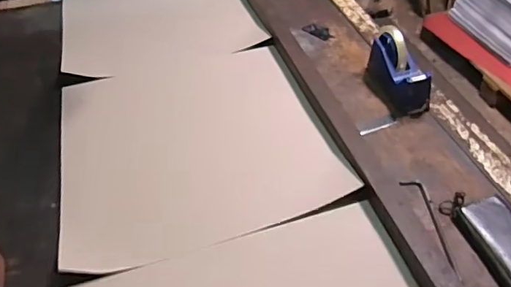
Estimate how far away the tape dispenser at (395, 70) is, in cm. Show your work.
Edges: (374, 37), (426, 111)
True size ≈ 17.7 cm
Size in pixels = sqrt((426 - 374)^2 + (111 - 37)^2) = 90 px
Focal length ≈ 470 px
Distance from the camera = focal length * true size / size in pixels = 470 * 17.7 / 90 = 92.4 cm
